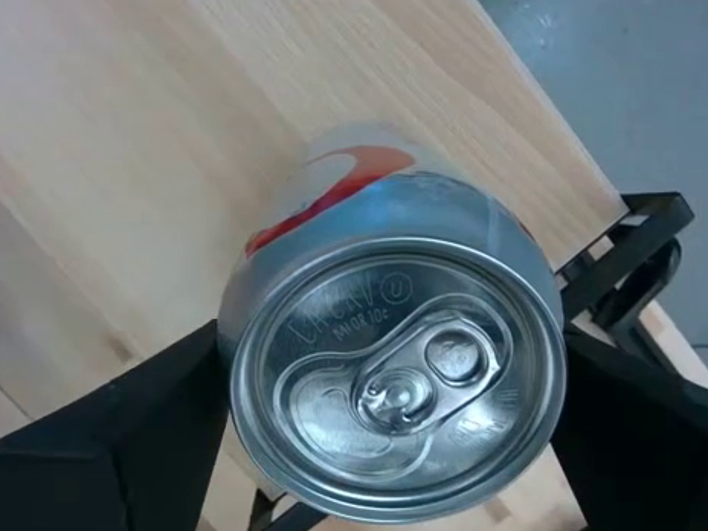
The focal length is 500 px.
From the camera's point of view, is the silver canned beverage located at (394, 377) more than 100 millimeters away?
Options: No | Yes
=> No
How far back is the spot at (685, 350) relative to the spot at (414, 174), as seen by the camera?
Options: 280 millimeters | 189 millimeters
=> 280 millimeters
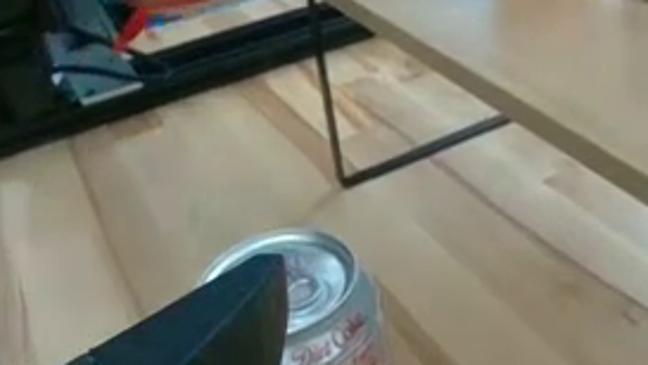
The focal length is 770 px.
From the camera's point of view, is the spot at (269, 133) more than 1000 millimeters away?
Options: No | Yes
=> No
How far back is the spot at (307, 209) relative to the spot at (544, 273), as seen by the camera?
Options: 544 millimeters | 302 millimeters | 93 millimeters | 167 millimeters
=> 93 millimeters
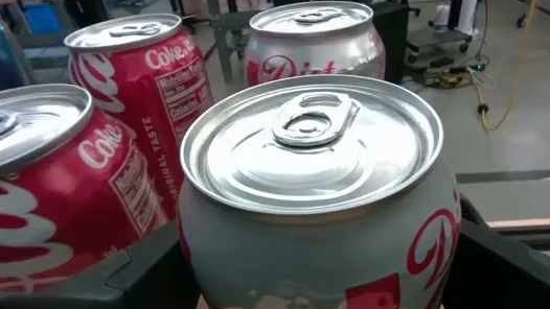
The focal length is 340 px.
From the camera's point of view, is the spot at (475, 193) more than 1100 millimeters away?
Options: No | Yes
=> Yes
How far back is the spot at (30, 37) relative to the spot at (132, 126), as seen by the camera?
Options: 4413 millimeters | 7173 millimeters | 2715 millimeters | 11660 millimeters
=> 2715 millimeters
